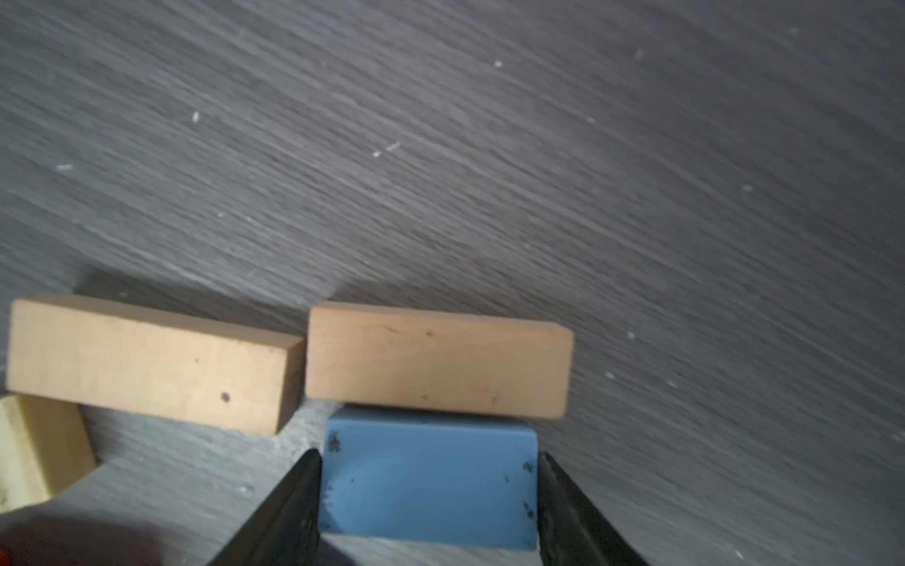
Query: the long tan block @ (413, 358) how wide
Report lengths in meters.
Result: 0.026
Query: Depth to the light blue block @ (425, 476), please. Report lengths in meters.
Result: 0.082
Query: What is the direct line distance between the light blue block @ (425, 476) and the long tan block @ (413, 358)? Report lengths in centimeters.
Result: 2.8
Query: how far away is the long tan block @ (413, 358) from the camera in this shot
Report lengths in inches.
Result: 3.5
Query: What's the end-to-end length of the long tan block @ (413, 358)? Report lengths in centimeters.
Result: 7.2
